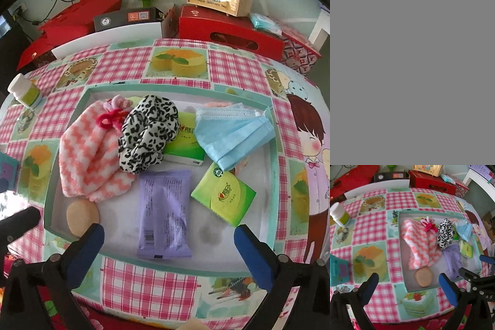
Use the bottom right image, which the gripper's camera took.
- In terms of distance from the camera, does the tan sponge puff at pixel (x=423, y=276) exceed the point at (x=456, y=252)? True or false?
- false
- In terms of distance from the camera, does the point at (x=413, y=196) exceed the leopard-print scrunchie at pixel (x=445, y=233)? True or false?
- true
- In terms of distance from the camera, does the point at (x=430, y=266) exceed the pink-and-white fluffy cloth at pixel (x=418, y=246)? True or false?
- true
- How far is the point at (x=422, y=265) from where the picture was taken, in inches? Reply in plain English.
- The point at (x=422, y=265) has a depth from the camera of 7.0in.
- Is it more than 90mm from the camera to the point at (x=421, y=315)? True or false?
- true
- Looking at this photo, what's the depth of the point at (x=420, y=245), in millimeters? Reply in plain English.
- Looking through the camera, the point at (x=420, y=245) is about 177mm away.
